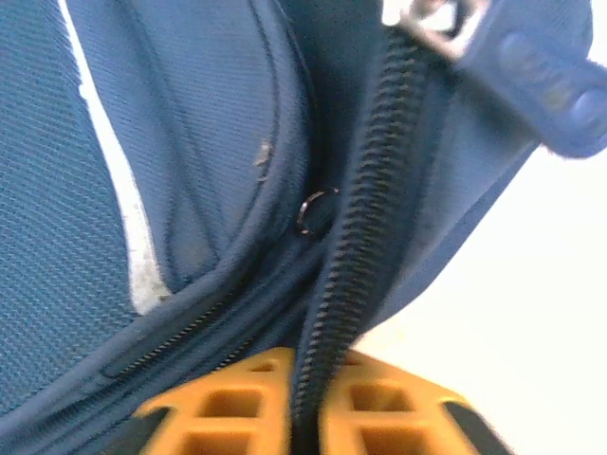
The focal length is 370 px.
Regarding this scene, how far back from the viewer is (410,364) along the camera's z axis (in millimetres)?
120

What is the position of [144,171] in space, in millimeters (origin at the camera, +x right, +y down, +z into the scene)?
(-46, -17, 110)

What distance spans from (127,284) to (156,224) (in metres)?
0.019

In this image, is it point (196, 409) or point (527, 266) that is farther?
point (527, 266)

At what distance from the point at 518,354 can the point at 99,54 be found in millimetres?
160

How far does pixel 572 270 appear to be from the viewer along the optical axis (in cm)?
10.8

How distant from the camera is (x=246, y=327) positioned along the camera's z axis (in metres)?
0.101

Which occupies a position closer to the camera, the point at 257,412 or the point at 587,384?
the point at 257,412

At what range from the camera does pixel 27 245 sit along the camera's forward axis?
0.107 meters

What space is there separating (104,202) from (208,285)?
0.044 meters

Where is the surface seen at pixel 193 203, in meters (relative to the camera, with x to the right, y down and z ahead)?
(-0.031, -0.007, 0.107)

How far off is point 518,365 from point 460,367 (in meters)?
0.016

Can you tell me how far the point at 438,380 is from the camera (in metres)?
0.117

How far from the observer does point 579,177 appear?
0.358 ft

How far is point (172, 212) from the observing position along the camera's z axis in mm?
107

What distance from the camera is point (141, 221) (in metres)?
0.108

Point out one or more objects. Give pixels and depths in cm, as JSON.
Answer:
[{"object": "backpack", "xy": [190, 142], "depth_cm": 11.0}]
